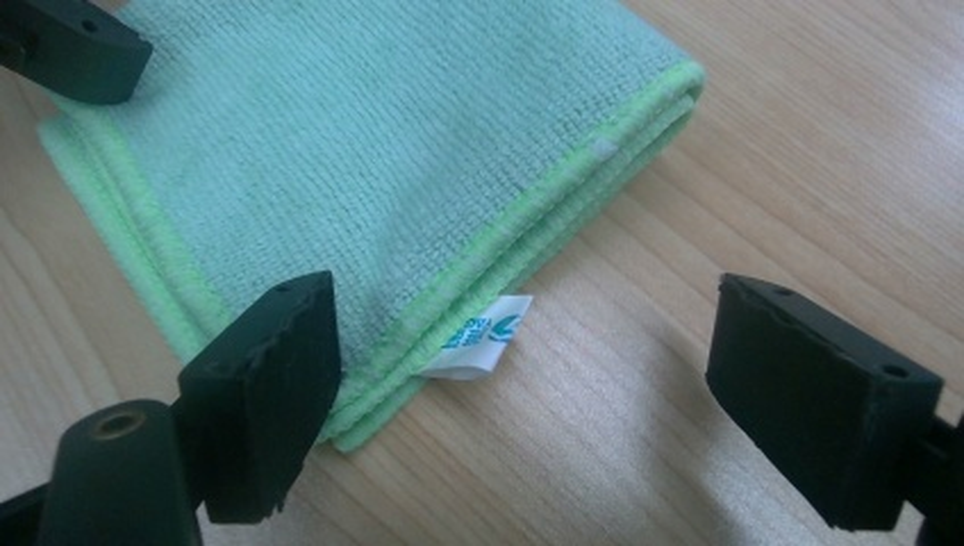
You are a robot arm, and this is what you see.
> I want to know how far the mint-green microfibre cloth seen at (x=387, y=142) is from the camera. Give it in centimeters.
11.4 centimeters
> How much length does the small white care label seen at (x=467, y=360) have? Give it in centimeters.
2.1 centimeters
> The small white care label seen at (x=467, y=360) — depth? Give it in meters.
0.102 meters
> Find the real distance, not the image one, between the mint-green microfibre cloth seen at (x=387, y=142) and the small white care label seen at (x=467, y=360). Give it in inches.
2.1 inches
